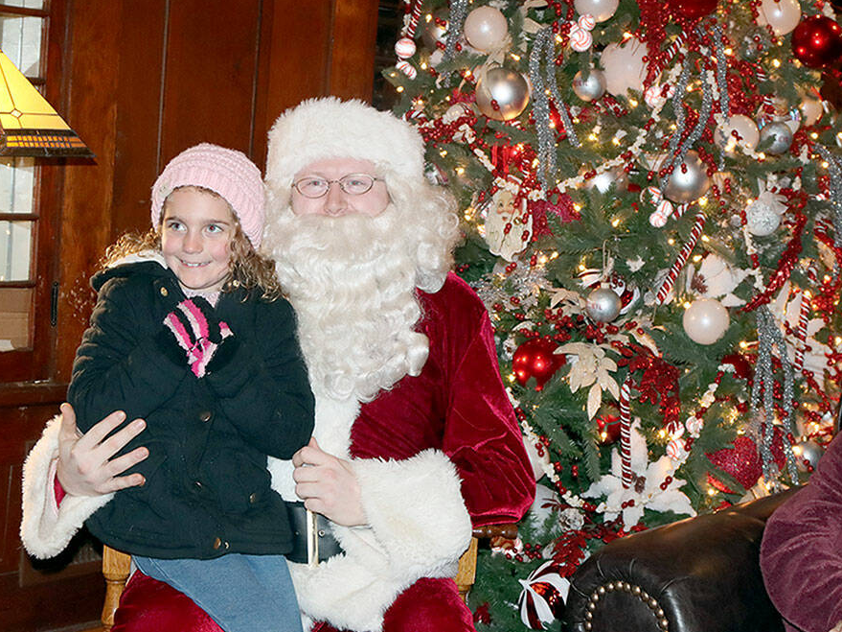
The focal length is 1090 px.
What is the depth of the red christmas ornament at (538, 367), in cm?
330.1
